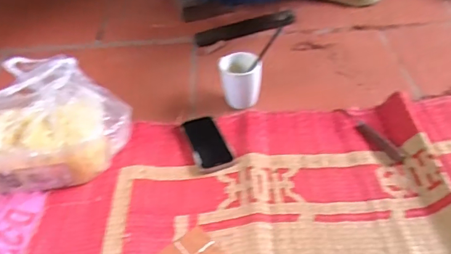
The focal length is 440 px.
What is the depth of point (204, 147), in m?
0.887
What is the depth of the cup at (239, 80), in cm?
94.0
